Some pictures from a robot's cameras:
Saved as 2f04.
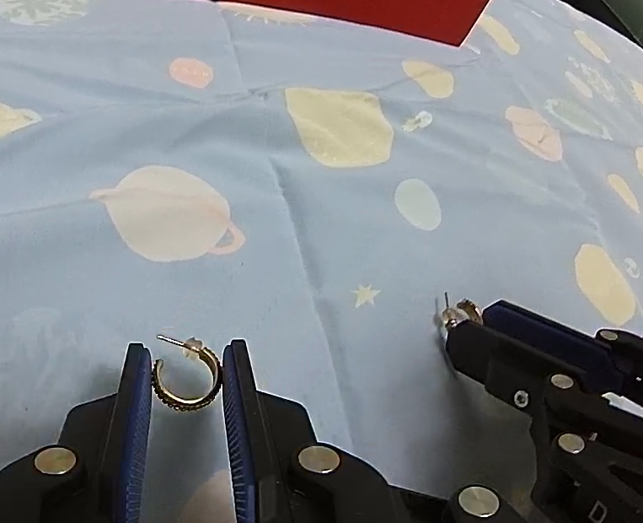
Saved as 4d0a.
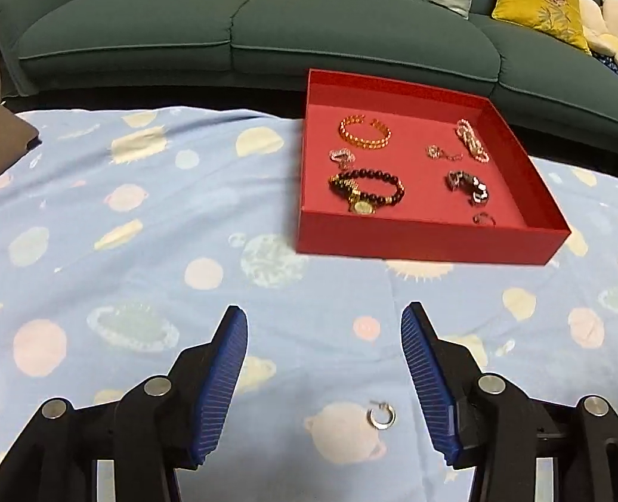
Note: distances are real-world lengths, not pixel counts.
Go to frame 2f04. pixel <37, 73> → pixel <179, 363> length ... 5.1 inches.
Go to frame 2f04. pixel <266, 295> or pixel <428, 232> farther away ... Pixel <428, 232>.
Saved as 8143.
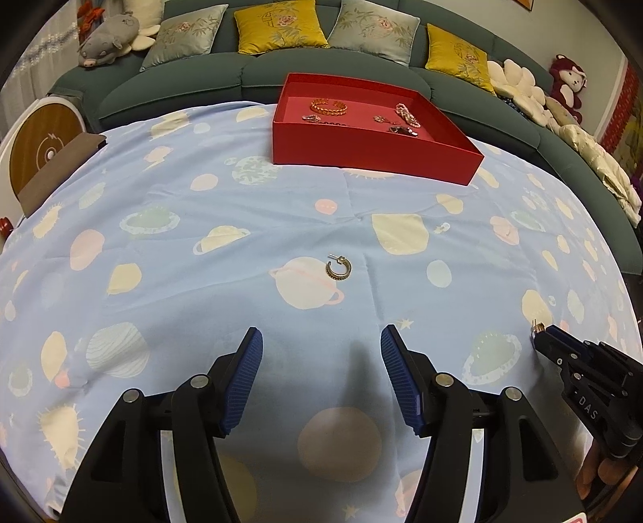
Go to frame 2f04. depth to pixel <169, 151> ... 6.9 inches.
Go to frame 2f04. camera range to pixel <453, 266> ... 8.0 inches.
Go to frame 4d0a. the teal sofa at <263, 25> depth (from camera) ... 29.7 inches.
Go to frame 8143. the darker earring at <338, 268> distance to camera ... 6.9 inches.
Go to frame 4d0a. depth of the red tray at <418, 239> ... 10.6 inches.
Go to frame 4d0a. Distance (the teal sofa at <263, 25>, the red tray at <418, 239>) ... 29.0 inches.
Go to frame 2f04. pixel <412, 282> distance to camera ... 7.5 inches.
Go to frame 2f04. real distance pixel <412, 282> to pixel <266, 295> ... 2.3 inches.
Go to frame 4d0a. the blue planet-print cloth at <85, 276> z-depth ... 9.8 inches.
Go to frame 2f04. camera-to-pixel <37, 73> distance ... 6.8 inches.
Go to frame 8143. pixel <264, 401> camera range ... 4.8 inches.
